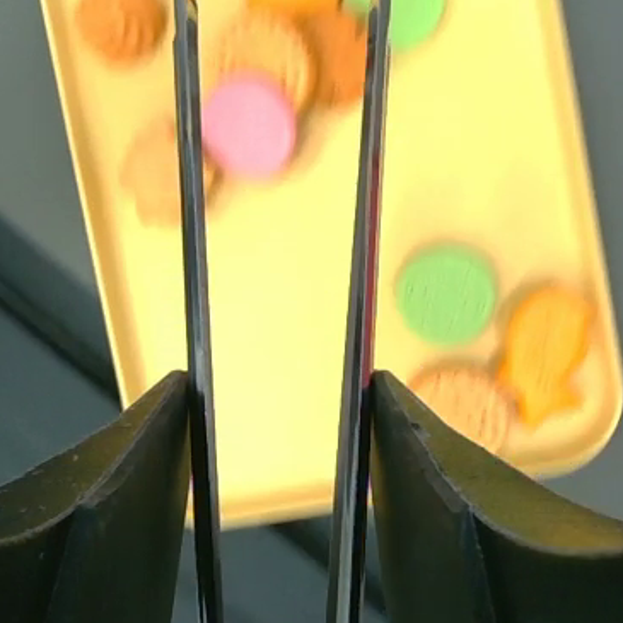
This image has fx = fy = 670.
Would a sideways shift to the camera's right take the gripper away from or toward the orange cookie seen at column 461, row 393?
toward
Starting at the tan cookie seen at column 151, row 163 and applying the offset to the orange cookie seen at column 461, row 393 twice, on which side of the orange cookie seen at column 461, row 393 do you land, left or right?
right
If the pink cookie seen at column 250, row 120 were knocked directly away from the tan cookie seen at column 151, row 163, would it slide toward the right or left edge of the picture?
right
Which way should the yellow tray seen at column 485, row 151 slide to reach the farther side edge of the photo, right or left?
left
If the right half of the photo were blacked out, could you still see the part of the yellow tray seen at column 485, row 151?
no
